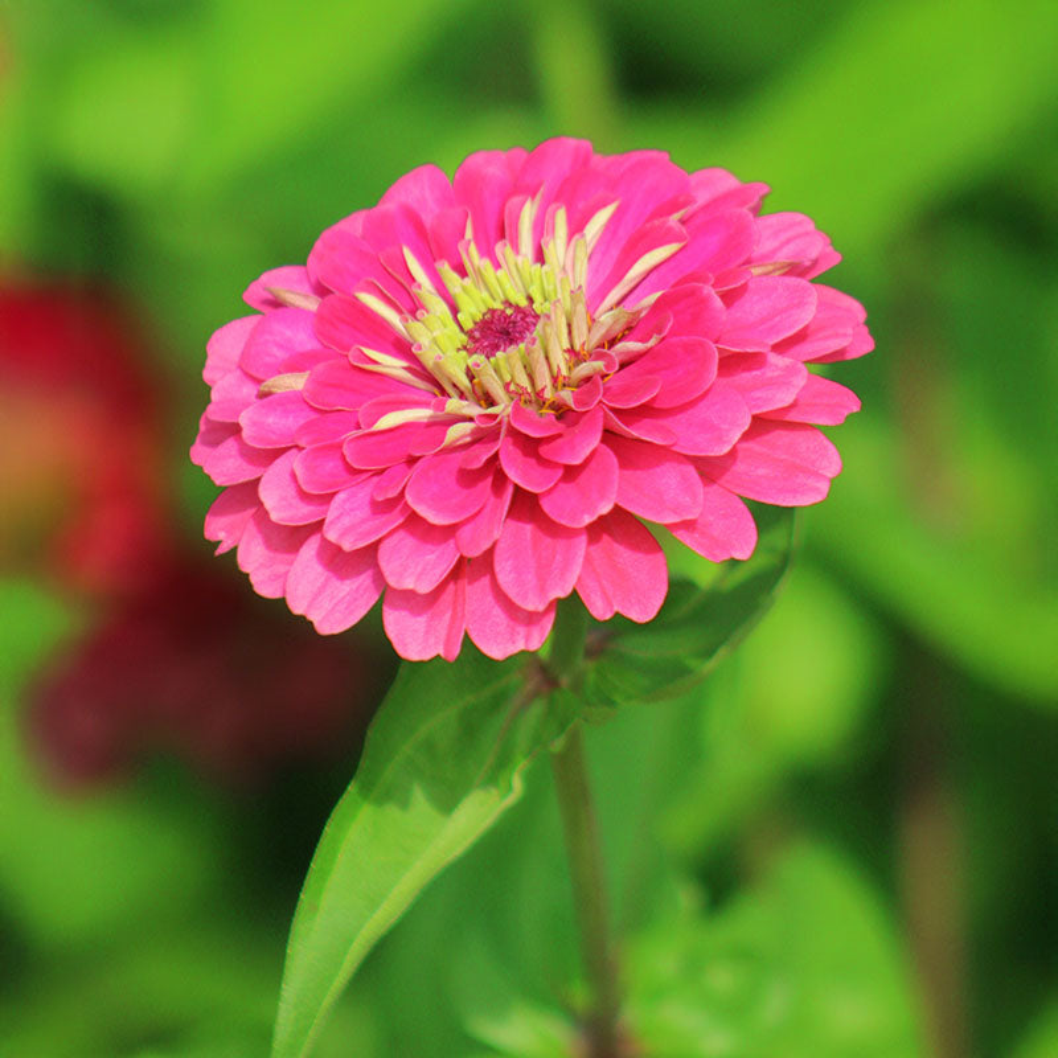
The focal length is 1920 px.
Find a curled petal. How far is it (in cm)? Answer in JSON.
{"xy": [622, 569], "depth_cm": 21.0}
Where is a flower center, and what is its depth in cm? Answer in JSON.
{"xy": [515, 319], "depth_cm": 23.6}
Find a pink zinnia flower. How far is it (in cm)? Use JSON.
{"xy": [525, 393], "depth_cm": 22.7}
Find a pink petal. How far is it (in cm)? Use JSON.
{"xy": [632, 210], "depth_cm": 23.2}
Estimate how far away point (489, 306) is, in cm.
23.9
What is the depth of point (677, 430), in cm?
21.0
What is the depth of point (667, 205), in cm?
22.7
